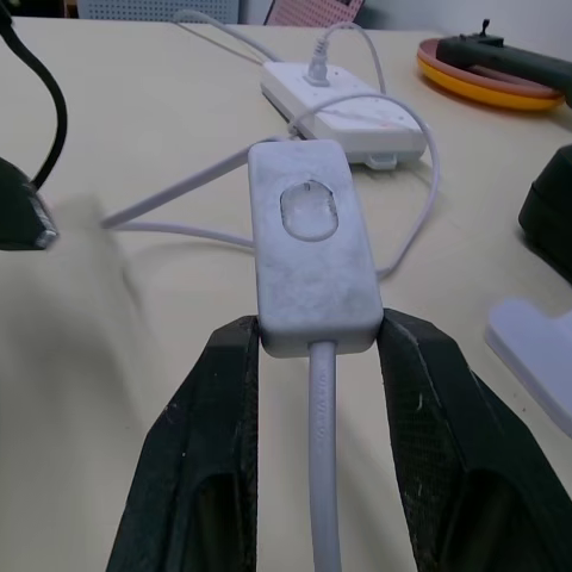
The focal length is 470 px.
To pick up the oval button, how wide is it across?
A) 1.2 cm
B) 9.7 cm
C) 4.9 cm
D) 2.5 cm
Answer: A) 1.2 cm
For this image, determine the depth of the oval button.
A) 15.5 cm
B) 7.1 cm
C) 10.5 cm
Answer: C) 10.5 cm
